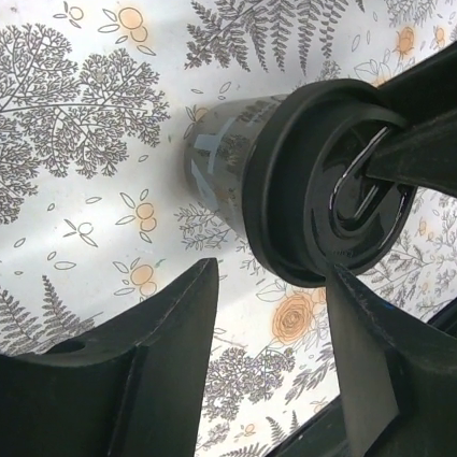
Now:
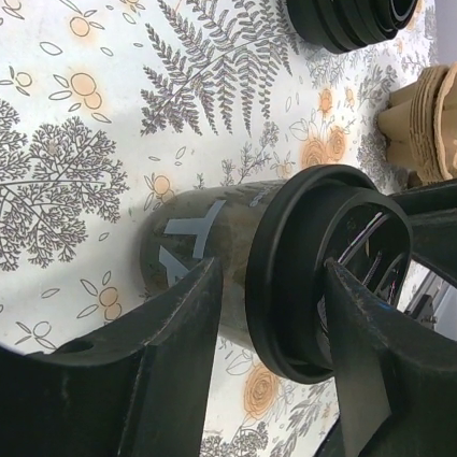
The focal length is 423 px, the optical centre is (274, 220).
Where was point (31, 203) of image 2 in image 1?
[80, 123]
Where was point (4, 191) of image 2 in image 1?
[57, 111]
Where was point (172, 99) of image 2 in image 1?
[220, 34]
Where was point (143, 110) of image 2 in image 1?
[189, 44]
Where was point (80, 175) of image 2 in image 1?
[123, 102]
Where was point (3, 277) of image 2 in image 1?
[55, 182]
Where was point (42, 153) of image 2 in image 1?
[90, 80]
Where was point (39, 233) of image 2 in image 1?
[85, 149]
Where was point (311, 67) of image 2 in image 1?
[390, 2]
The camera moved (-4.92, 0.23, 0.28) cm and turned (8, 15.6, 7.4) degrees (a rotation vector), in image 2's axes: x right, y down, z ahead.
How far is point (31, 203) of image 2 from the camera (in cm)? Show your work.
In image 1: (80, 123)
Lens distortion: small
With the camera's turn undone = (80, 123) rotated by (-8, -15.6, -7.4) degrees = (-87, 210)
Parallax in x = -87 - 31 = -118 px
Pixels from centre = -87 - 274 = -361 px
Depth = (focal length * move right - pixels from centre * move ahead) / parallax = (423 * (-4.92) - (-361) * 0.28) / (-118) = (-2081.16 - (-101.08)) / (-118) = -1980.08 / (-118) = 16.8 cm
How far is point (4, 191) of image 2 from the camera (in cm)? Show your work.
In image 1: (57, 111)
Lens distortion: small
With the camera's turn undone = (57, 111) rotated by (-8, -15.6, -7.4) degrees = (-120, 198)
Parallax in x = -120 - 4 = -124 px
Pixels from centre = -120 - 274 = -394 px
Depth = (focal length * move right - pixels from centre * move ahead) / parallax = (423 * (-4.92) - (-394) * 0.28) / (-124) = (-2081.16 - (-110.32)) / (-124) = -1970.84 / (-124) = 15.9 cm
